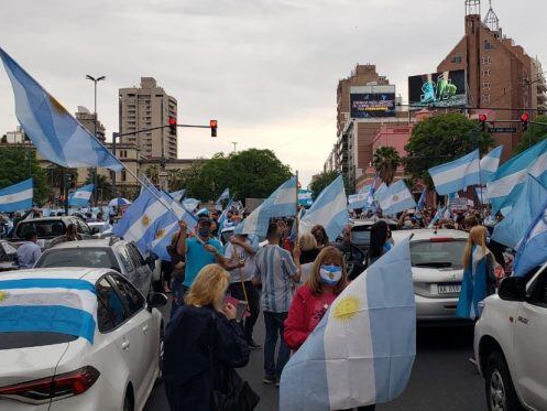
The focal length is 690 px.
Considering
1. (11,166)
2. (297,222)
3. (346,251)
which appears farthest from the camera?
(11,166)

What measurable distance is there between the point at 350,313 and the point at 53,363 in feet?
5.76

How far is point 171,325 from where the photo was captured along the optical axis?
412 cm

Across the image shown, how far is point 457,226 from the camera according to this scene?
16.8 metres

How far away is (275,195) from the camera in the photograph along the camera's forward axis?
10.8 metres

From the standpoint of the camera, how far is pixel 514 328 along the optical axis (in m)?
4.96

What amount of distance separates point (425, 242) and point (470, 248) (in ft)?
4.64

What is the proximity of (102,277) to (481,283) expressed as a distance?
436 centimetres

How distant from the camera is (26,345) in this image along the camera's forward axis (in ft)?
14.1

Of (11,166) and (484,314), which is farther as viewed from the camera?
(11,166)

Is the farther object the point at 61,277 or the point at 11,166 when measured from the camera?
the point at 11,166

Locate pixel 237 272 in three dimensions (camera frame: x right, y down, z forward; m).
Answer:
(-0.47, 0.87, 8.99)

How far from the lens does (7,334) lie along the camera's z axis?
173 inches

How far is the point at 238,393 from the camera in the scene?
13.2ft

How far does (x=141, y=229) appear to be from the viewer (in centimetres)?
1148

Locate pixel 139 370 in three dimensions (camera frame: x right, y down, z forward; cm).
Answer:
(-106, 130, 552)

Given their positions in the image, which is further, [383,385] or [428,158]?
[428,158]

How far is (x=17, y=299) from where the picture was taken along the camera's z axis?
4.86m

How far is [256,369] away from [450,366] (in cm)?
222

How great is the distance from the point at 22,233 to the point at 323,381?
1522cm

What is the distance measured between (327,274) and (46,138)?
5.22m

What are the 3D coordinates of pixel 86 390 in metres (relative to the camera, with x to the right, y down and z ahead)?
(-1.10, 1.09, 4.14)

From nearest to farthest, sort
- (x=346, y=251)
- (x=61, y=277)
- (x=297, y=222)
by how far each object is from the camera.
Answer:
(x=61, y=277)
(x=297, y=222)
(x=346, y=251)
